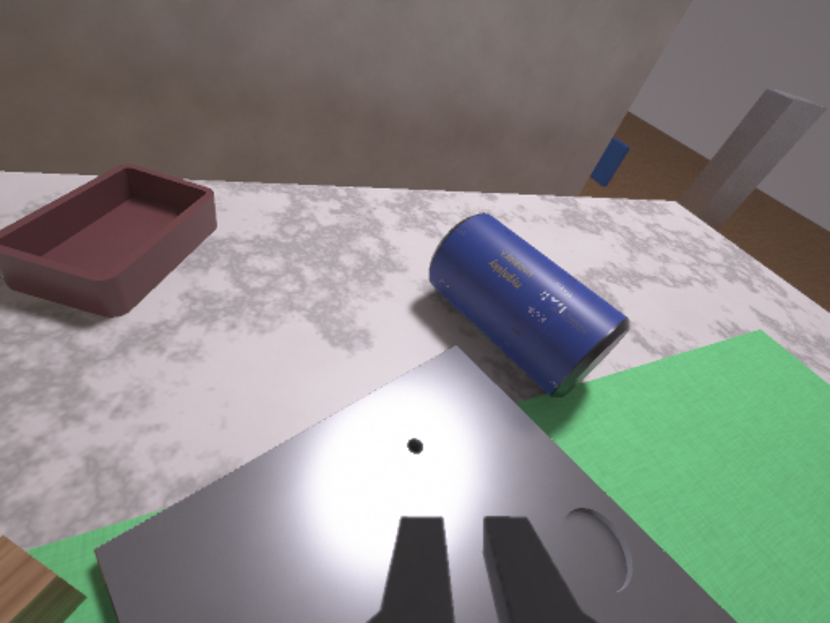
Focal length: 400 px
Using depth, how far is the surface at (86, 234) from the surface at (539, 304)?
284 mm

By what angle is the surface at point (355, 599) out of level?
0°

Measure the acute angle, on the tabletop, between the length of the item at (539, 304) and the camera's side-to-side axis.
49°

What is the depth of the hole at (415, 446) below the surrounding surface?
9 mm

